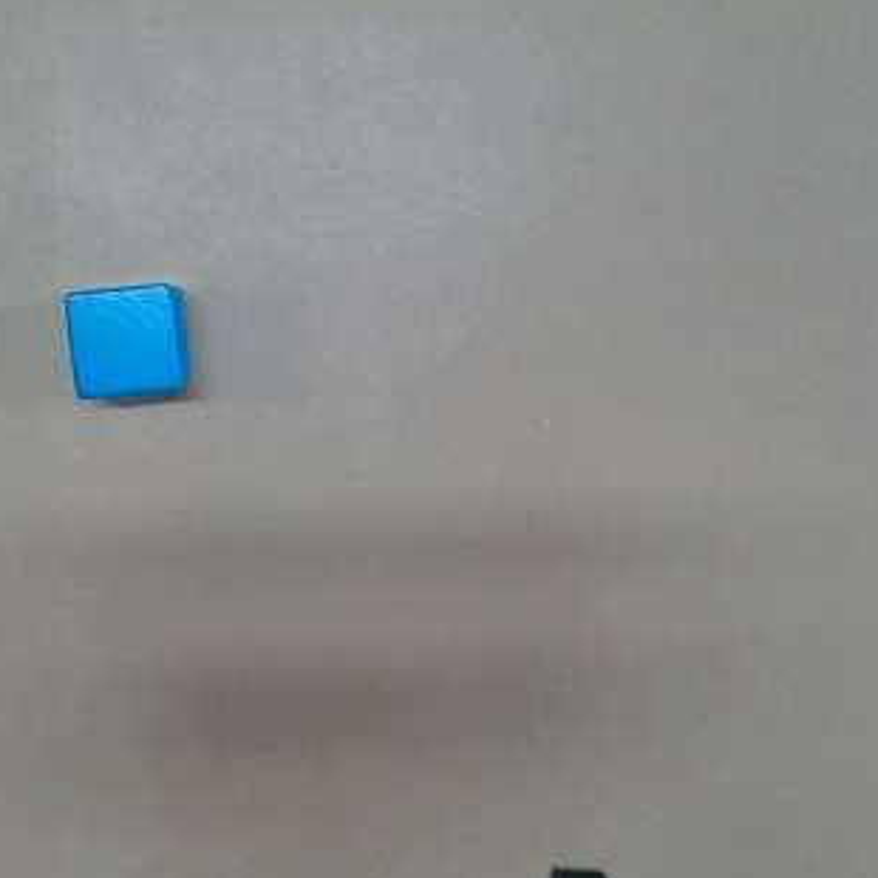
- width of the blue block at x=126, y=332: 5.3 centimeters
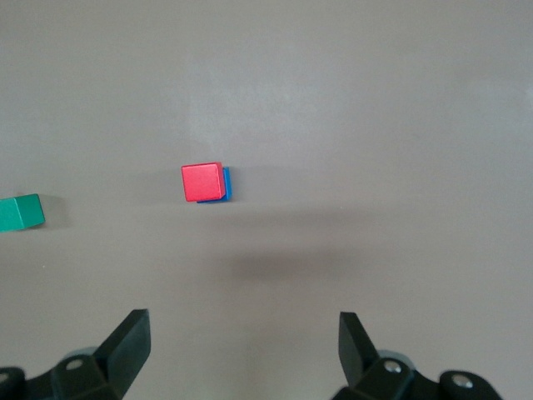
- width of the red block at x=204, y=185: 5.4 centimeters
